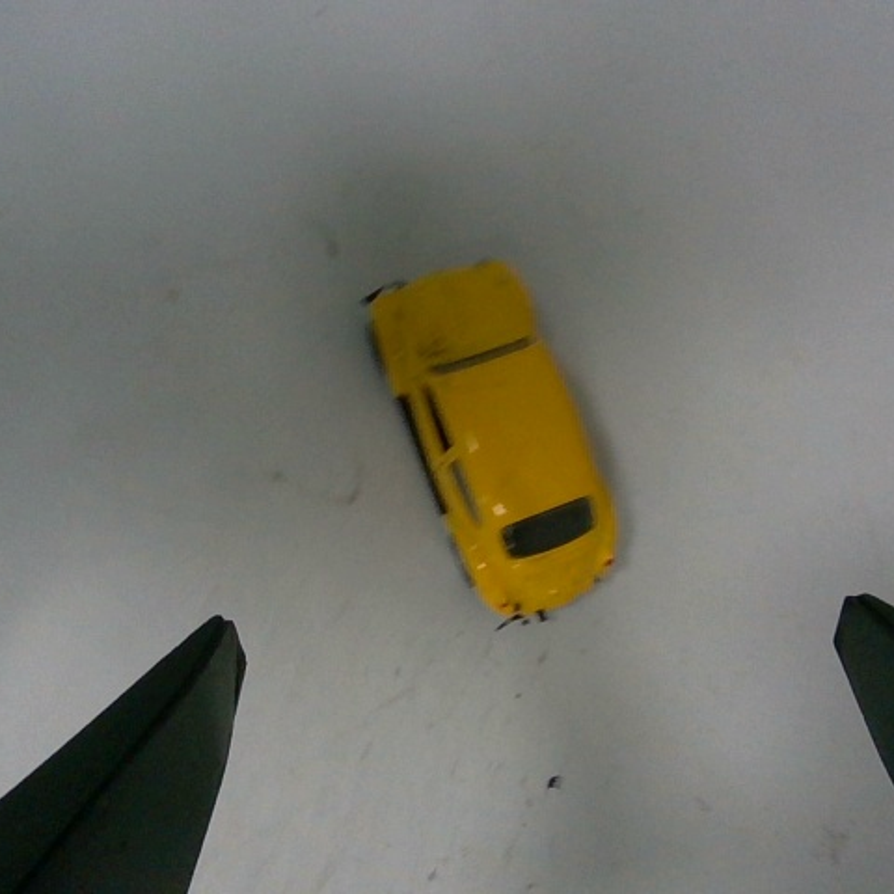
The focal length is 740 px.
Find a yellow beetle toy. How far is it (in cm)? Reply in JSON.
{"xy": [494, 438], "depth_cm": 19.4}
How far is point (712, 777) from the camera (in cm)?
21.3
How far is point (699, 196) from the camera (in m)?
0.268
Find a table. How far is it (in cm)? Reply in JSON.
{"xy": [77, 224], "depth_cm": 23.4}
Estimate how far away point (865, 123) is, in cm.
28.5
